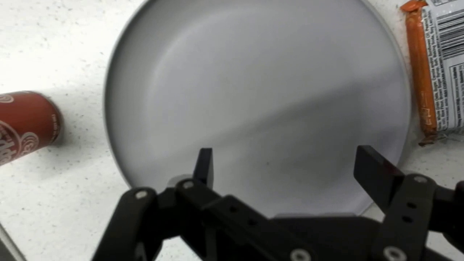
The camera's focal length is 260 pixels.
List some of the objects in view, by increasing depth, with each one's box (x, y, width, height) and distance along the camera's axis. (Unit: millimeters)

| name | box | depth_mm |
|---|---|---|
| orange snack package | [401, 0, 63, 145] | 196 |
| red soda can | [0, 91, 61, 74] | 224 |
| gray plate | [105, 0, 306, 216] | 237 |

